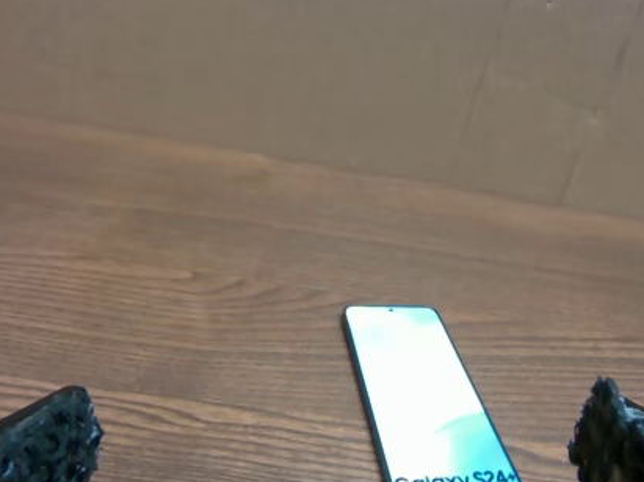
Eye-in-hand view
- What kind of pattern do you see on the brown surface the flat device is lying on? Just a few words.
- Streaky wood grain
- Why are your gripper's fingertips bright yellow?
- They aren't yellow; the fingertips I can see at the lower corners are dark, close to black.
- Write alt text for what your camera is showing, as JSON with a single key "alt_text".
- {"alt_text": "A smartphone with a bright, pale screen lies face up on a brown wooden surface, with dark gripper fingers at the lower corners and a plain brown panel behind."}
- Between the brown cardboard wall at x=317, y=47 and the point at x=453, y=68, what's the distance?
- 15.0cm
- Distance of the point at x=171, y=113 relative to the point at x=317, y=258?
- 27.0cm
